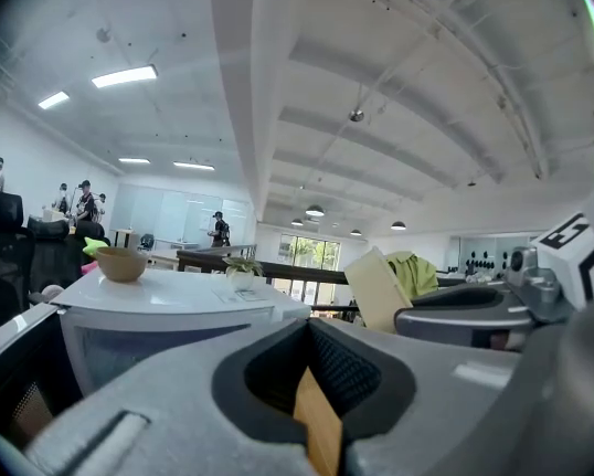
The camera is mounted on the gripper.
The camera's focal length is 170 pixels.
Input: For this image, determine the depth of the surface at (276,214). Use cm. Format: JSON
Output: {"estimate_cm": 613.8}
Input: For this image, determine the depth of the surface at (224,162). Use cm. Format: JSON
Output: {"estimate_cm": 458.3}
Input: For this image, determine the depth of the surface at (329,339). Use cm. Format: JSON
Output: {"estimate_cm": 8.1}
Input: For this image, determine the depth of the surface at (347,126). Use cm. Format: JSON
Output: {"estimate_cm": 285.9}
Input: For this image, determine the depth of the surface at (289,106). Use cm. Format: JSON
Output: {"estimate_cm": 261.9}
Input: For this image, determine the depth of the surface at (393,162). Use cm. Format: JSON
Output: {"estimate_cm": 358.3}
